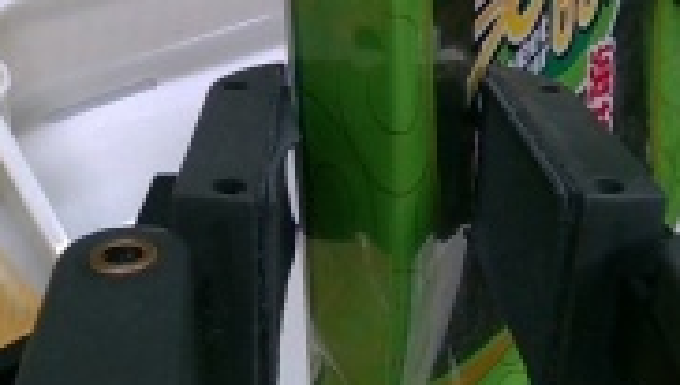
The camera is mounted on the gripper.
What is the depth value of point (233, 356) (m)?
Estimated at 0.083 meters.
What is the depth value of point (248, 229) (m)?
Estimated at 0.078 meters.
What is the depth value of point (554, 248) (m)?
Estimated at 0.078 meters.
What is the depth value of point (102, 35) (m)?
Estimated at 0.227 meters.
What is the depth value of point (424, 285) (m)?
Estimated at 0.098 meters.
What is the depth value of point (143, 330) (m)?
Estimated at 0.064 meters.
